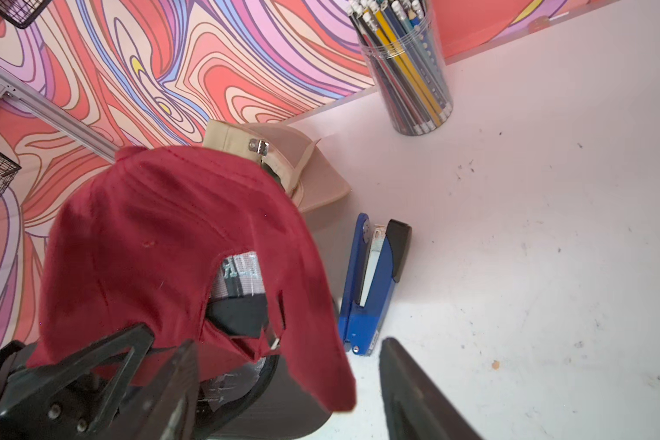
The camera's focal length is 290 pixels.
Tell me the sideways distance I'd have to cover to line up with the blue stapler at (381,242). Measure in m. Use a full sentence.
The lateral move that lines the hand up with the blue stapler at (381,242) is 0.11 m right.
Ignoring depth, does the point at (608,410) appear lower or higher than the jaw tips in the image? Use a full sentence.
The point at (608,410) is lower in the image.
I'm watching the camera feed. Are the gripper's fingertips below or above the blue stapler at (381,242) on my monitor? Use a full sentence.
In the picture, the gripper's fingertips are below the blue stapler at (381,242).
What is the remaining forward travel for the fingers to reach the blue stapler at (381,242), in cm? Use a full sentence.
Depth-wise, along the approach, the blue stapler at (381,242) lies in front of the fingers by 23 cm.
